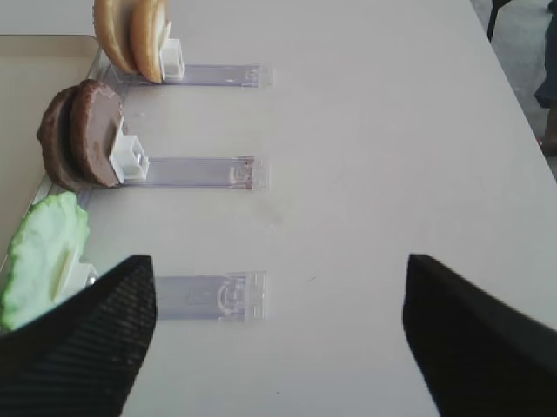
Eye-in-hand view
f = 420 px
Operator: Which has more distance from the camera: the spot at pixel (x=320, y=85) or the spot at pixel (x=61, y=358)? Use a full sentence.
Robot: When the spot at pixel (x=61, y=358) and the spot at pixel (x=320, y=85) are compared by camera distance, the farther is the spot at pixel (x=320, y=85).
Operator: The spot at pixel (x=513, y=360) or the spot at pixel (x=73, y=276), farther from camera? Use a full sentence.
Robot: Of the spot at pixel (x=513, y=360) and the spot at pixel (x=73, y=276), the one with the larger depth is the spot at pixel (x=73, y=276).
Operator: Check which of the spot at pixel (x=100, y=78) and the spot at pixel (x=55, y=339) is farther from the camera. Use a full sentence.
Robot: Looking at the spot at pixel (x=100, y=78) and the spot at pixel (x=55, y=339), the one further back is the spot at pixel (x=100, y=78).
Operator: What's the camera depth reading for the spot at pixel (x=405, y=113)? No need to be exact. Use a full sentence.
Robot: From the lens, the spot at pixel (x=405, y=113) is about 18 inches away.
